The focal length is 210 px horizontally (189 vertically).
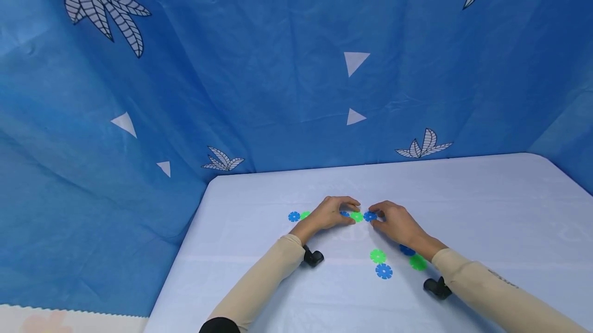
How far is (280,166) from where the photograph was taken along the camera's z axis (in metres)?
0.698

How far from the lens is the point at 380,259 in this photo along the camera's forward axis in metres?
0.468

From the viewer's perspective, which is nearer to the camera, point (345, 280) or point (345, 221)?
point (345, 280)

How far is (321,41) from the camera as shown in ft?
1.298

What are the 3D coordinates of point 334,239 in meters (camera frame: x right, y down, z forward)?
(0.089, 0.195, 0.515)

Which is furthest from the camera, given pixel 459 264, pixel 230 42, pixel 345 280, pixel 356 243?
pixel 356 243

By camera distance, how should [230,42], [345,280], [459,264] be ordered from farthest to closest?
1. [345,280]
2. [230,42]
3. [459,264]

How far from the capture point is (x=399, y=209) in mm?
464

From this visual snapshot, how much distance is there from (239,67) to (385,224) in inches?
18.47

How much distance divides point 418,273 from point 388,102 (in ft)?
1.379

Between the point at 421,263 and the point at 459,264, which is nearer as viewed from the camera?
the point at 459,264

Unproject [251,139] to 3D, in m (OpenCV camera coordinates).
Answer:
(-0.129, -0.085, 0.596)

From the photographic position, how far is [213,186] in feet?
2.302

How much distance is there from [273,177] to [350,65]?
1.379 ft

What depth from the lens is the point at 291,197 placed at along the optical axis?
2.046 ft

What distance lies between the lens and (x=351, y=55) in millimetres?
415

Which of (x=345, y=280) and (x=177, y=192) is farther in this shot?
(x=177, y=192)

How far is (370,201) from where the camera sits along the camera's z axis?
1.883ft

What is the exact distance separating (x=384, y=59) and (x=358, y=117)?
14.8cm

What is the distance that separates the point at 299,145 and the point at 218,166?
29.5 cm

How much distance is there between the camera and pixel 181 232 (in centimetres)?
58.5

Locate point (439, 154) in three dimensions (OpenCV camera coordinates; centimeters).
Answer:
(41.8, -4.0, 62.8)

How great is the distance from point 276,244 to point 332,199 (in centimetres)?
17.2
